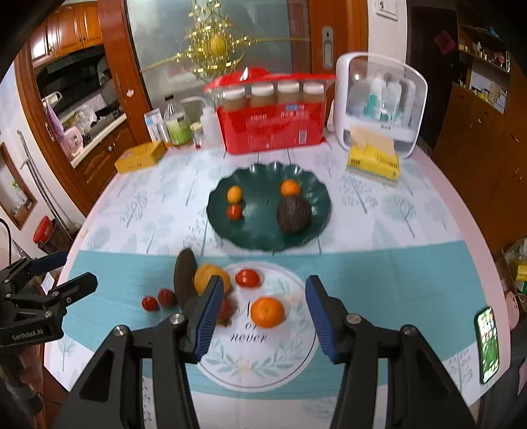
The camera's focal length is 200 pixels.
Scanned at equal distance, which of the pebbly dark avocado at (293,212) or the dark green scalloped dish at (257,230) would fill more pixels of a time-of-flight sensor's image?

the dark green scalloped dish

When packing a bag, which of the dark green scalloped dish at (257,230) or the pebbly dark avocado is the bulkier item to fit in?

the dark green scalloped dish

